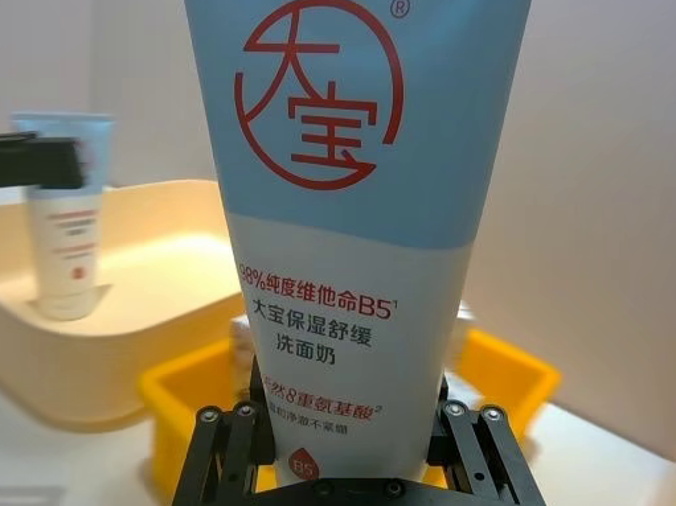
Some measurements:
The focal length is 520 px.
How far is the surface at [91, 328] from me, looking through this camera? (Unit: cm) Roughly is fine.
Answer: Roughly 45 cm from the viewpoint.
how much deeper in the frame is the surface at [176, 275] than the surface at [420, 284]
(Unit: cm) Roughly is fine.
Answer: Depth difference is 46 cm.
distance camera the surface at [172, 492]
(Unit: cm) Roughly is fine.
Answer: Around 29 cm.
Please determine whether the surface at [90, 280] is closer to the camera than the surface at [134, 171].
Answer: Yes.
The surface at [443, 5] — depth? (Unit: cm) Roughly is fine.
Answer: 9 cm from the camera.
